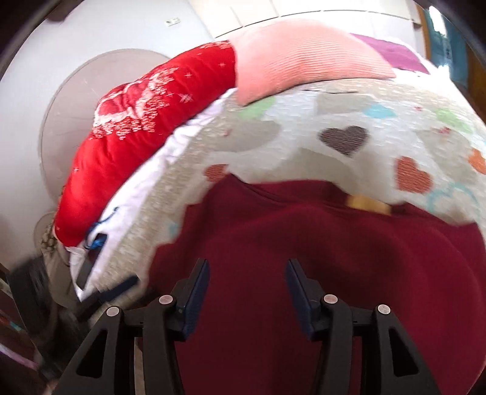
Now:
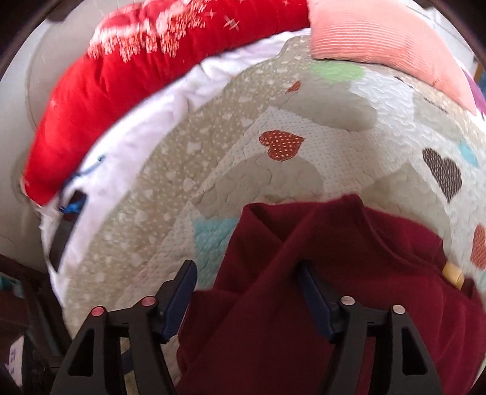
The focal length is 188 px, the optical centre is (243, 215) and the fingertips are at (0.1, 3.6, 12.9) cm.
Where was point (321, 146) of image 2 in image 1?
[238, 164]
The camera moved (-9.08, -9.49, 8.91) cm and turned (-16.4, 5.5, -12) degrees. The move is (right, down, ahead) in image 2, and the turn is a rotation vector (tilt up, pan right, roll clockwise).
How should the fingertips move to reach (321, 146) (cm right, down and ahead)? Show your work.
In image 1: (238, 164)
Lens distortion: too large to triangulate
Depth by eye ≈ 17.2 cm
Right of the camera ≈ 7.9 cm
Down from the camera ≈ -7.1 cm
Offset = (right, down, depth) − fingertips = (7.9, -7.1, 17.2) − (0.1, 3.6, 12.9) = (7.8, -10.7, 4.3) cm
Would the fingertips close on that exact spot? no
